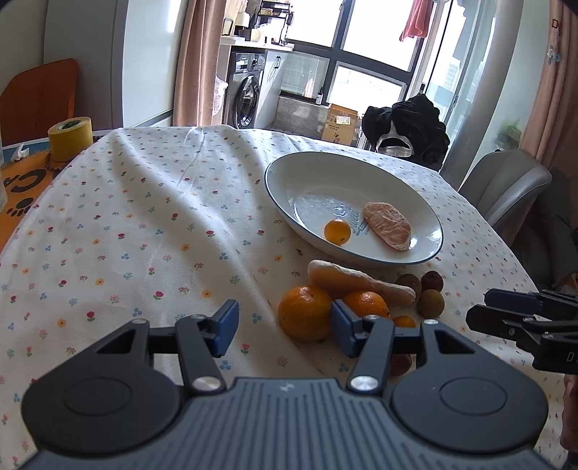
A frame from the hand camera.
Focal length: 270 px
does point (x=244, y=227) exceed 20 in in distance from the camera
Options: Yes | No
No
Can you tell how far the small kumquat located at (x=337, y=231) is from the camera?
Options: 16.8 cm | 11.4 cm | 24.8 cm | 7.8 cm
24.8 cm
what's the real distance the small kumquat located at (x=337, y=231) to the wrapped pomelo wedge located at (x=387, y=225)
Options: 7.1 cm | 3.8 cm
7.1 cm
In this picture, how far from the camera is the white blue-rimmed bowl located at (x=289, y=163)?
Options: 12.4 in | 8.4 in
12.4 in
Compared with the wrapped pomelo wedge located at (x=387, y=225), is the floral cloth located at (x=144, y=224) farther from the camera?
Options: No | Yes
No
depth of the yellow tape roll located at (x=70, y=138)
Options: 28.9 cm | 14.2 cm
28.9 cm
